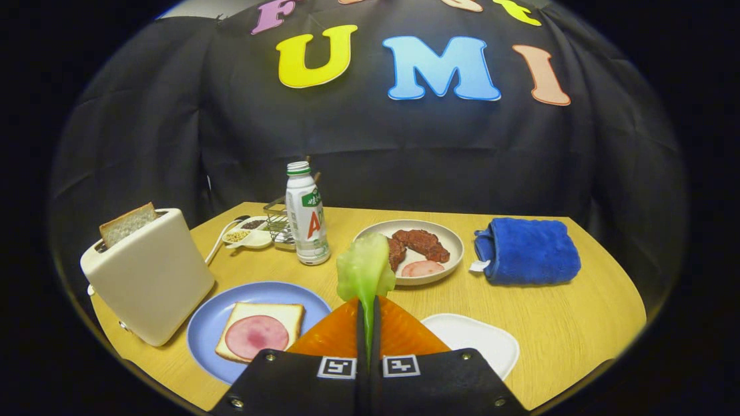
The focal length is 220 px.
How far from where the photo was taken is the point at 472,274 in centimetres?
34.3

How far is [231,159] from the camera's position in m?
0.79

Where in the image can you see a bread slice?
[127, 223]

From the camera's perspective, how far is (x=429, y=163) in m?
0.66

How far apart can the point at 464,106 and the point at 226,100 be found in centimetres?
93.7

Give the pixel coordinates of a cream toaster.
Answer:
(151,275)

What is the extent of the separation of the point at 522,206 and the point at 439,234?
422mm

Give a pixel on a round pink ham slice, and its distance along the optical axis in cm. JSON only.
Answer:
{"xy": [257, 336], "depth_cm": 18.3}

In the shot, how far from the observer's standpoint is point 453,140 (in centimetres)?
62.0

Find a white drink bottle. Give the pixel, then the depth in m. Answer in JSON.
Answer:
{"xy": [307, 215], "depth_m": 0.364}

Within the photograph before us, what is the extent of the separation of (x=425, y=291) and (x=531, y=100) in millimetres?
743

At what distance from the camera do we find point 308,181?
35.9 cm

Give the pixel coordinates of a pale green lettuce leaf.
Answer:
(365, 272)

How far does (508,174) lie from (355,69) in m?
0.65

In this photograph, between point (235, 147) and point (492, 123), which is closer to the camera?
point (492, 123)

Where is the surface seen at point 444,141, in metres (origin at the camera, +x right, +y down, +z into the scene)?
(0.231, -0.241, 0.627)

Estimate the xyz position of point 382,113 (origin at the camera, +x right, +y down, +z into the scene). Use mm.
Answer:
(39, -348, 637)

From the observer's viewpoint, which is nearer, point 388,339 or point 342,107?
point 388,339

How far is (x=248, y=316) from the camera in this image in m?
0.21

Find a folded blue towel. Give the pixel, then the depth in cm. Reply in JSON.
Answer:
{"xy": [526, 250], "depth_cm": 28.9}

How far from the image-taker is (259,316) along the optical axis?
0.22 m

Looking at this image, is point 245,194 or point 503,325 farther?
point 245,194

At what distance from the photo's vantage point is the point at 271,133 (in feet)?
2.36
